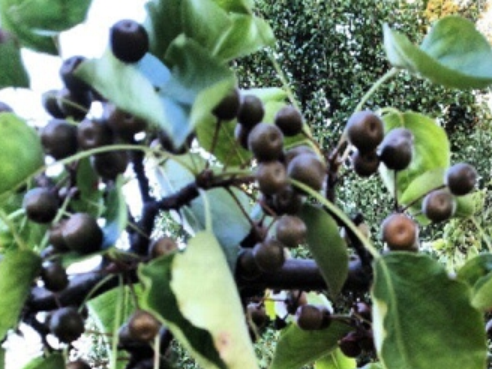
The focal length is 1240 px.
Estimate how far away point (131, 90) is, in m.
0.346
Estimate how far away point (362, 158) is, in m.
0.408
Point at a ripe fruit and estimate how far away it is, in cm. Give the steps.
Pixel: (128, 41)
Edge pixels: (122, 20), (134, 62)
Size in the image = sqrt((134 - 122)^2 + (62 - 20)^2) = 44 px
Physical size ≈ 1.3 cm
Depth = focal length * physical size / size in the image = 1240 * 1.3 / 44 = 36.6 cm
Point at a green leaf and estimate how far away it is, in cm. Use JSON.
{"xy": [429, 345], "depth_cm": 34.4}
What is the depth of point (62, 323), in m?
0.372
